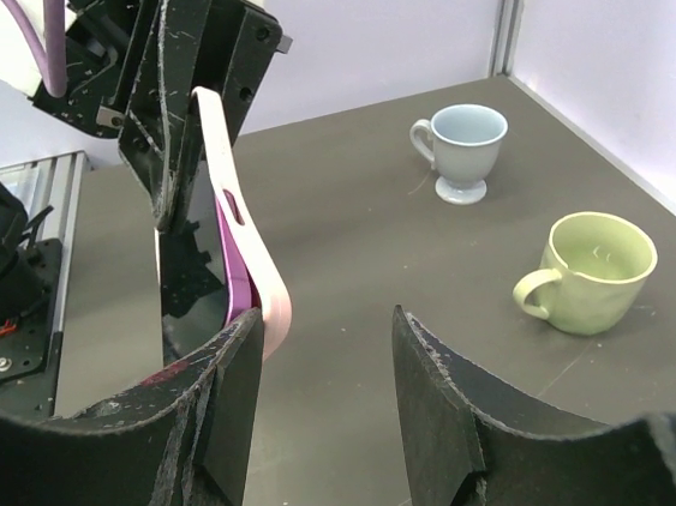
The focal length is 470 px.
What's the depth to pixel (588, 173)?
24.2in.

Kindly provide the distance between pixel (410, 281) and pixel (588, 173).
12.0in.

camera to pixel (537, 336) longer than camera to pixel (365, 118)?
No.

